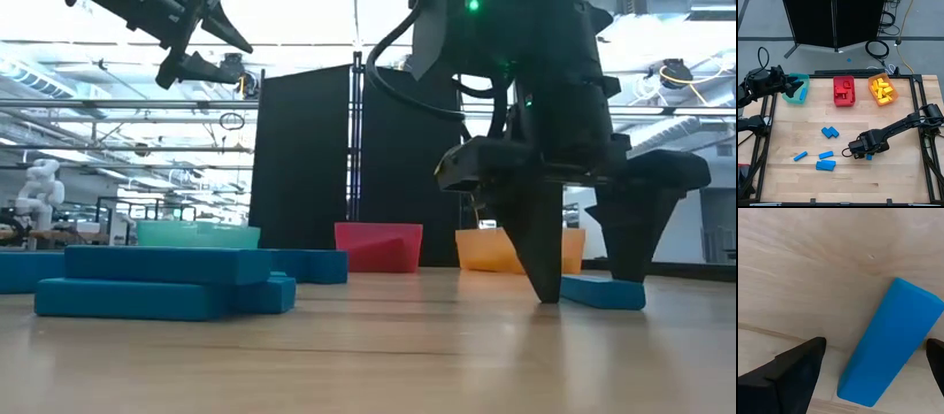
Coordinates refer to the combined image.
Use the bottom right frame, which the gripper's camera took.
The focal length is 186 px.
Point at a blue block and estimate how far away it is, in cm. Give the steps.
Location: (892, 339)
Edges: (865, 332), (908, 359)
Span in pixels = √((908 - 865)² + (359 - 332)²) = 51 px
Physical span ≈ 2.6 cm
Distance = focal length · physical span / span in pixels = 186 · 2.6 / 51 = 9.5 cm
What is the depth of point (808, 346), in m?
0.087
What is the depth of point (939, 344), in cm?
9.5
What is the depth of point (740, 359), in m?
0.116
